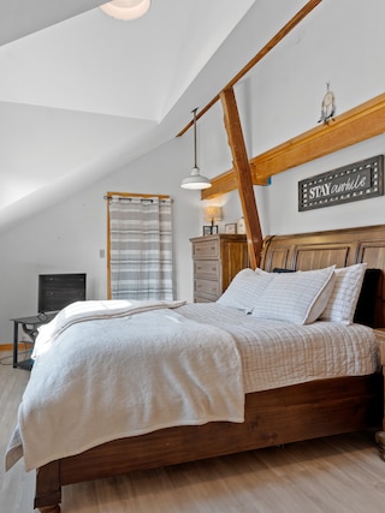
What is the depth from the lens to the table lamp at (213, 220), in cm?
508.6
